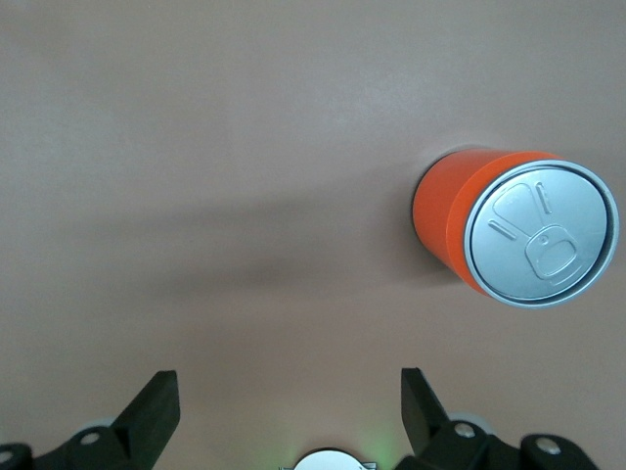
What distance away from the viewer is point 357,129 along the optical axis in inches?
22.69

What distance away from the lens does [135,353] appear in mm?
675

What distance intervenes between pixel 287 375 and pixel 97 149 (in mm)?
493

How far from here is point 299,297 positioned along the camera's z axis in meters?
0.64

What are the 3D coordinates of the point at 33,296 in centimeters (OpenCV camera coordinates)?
(-49.0, 10.4, 65.2)

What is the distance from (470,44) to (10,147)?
2.369ft

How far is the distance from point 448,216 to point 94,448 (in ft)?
1.35

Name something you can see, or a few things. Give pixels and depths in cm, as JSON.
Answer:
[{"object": "orange can", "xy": [514, 230], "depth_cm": 40.3}]

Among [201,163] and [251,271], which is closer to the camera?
[201,163]

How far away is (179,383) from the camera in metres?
0.69

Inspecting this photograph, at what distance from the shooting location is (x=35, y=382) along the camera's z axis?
69.4cm

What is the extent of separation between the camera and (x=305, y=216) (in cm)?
61.0

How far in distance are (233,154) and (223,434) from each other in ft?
1.71

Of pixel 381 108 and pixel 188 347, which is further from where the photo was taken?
pixel 188 347

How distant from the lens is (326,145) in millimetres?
583

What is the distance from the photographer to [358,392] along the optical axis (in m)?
0.69

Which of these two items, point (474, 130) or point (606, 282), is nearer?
point (474, 130)

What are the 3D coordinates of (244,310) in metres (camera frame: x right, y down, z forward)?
(-0.123, 0.128, 0.651)
